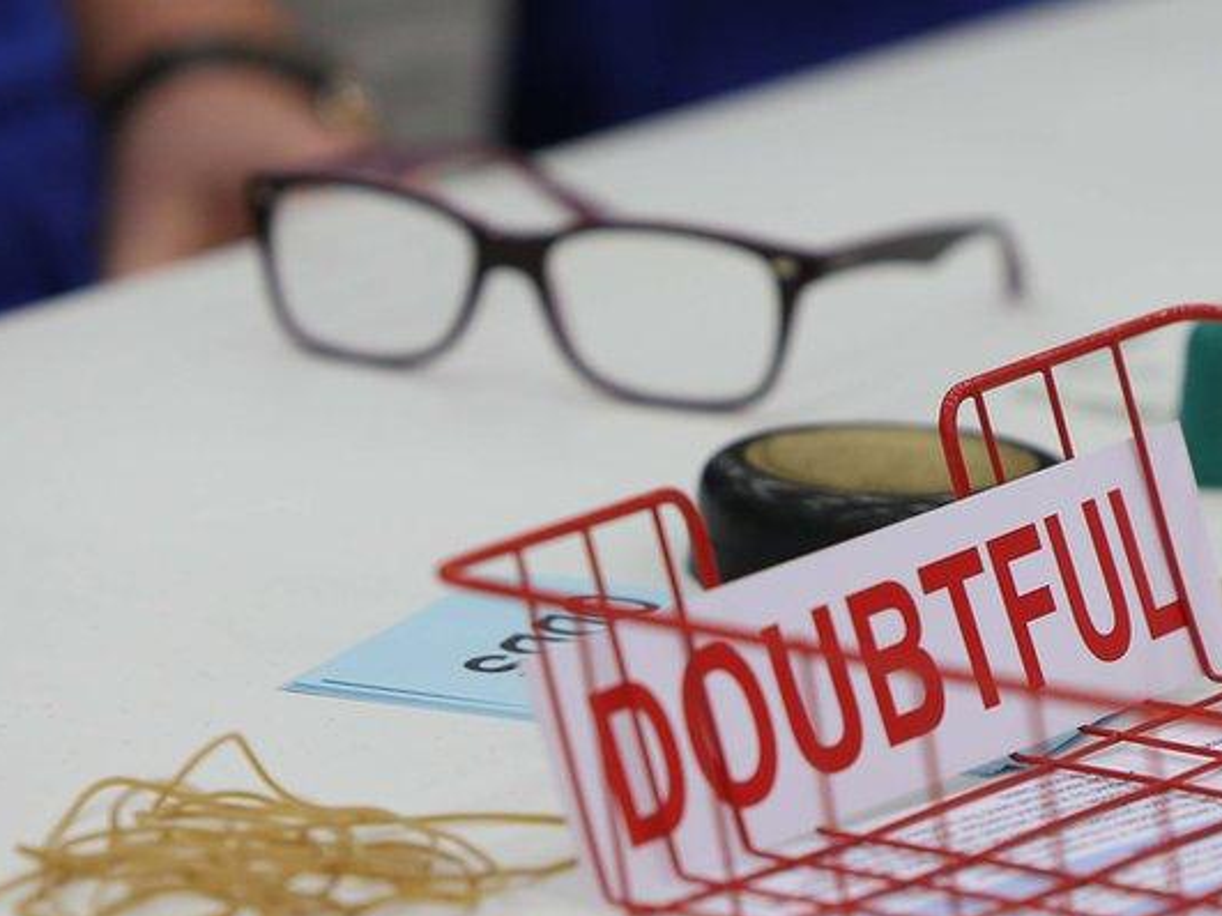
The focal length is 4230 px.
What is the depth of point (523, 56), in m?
1.84
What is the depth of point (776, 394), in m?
0.96
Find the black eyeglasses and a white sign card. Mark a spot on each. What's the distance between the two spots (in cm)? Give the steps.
Black eyeglasses: pixel (585, 275), depth ≈ 107.8 cm
White sign card: pixel (887, 668), depth ≈ 69.1 cm
Difference across the image ≈ 13.0 cm
Depth difference = 107.8 - 69.1 = 38.7 cm
Total distance = √(difference across the image² + depth difference²) = √(13.0² + 38.7²) = 40.8 cm
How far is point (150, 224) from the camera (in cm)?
130.3
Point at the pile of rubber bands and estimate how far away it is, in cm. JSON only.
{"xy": [231, 864], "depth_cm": 67.7}
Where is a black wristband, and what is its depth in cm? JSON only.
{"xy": [215, 56], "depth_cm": 131.9}
